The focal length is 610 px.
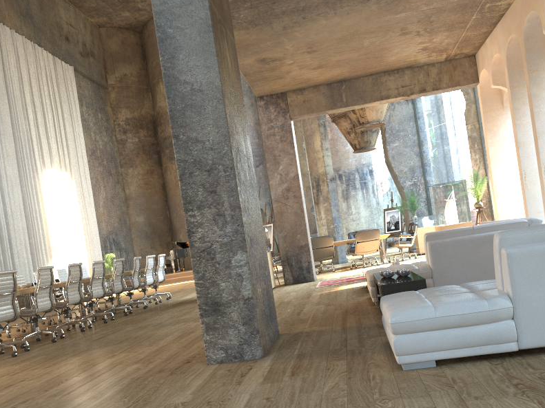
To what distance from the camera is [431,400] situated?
111 inches

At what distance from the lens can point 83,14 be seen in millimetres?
25831

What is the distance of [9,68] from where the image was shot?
18.4 metres

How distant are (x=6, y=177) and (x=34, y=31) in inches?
253

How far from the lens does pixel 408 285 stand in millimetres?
5067

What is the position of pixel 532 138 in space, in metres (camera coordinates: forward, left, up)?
(9.98, -4.14, 1.03)

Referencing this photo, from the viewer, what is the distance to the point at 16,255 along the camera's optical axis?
55.3 ft

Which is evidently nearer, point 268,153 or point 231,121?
point 231,121

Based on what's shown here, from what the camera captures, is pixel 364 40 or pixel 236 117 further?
pixel 364 40

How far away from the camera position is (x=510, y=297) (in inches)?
136

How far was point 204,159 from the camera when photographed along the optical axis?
15.2 feet

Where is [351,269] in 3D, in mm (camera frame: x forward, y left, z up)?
(14426, -1886, -1565)

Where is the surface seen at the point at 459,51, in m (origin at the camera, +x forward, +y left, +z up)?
(11.58, -3.42, 2.77)

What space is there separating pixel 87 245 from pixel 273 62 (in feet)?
44.7

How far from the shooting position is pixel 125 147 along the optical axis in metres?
27.2

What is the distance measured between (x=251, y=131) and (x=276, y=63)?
54.8 ft

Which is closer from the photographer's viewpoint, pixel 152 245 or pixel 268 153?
pixel 268 153

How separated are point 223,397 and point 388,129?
626 inches

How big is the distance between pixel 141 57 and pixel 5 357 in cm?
2340

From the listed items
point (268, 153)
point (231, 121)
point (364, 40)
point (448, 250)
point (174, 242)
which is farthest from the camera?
point (174, 242)

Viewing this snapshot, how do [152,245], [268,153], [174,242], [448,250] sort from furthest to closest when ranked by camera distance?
[152,245], [174,242], [268,153], [448,250]

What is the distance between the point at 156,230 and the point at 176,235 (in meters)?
0.94

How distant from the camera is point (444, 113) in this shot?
28.9 meters
